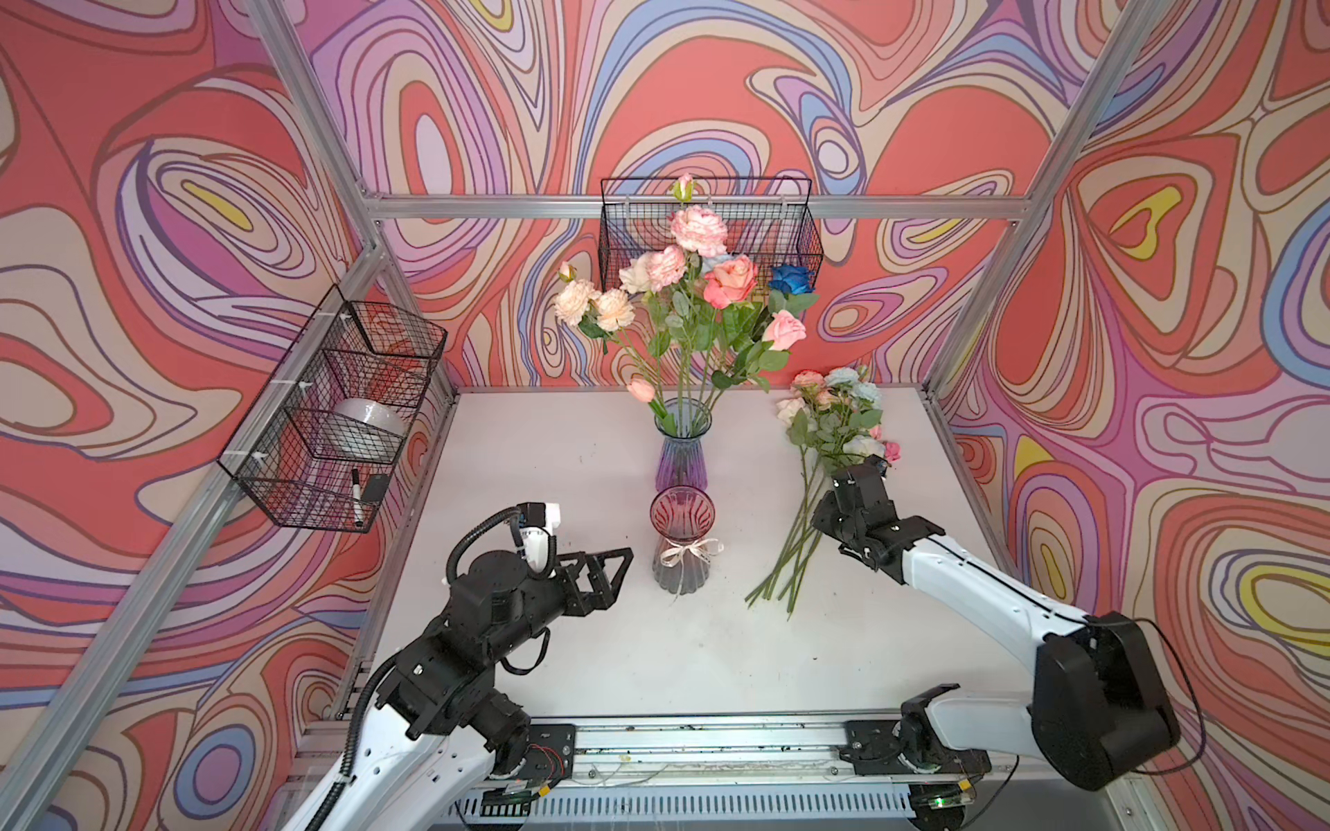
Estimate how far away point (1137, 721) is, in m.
0.428
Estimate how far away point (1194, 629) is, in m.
0.653
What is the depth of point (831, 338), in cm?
119.4
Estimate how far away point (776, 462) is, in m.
1.120
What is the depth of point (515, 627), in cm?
55.3
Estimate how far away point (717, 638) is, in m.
0.858
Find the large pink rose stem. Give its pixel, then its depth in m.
(726, 289), 0.735 m
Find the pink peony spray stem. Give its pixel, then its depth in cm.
(694, 231), 66.0 cm
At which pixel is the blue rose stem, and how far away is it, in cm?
(791, 289), 79.4 cm
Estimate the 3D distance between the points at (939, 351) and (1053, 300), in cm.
34.4
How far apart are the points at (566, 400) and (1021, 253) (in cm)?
101.2
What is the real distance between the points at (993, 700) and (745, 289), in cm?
59.0
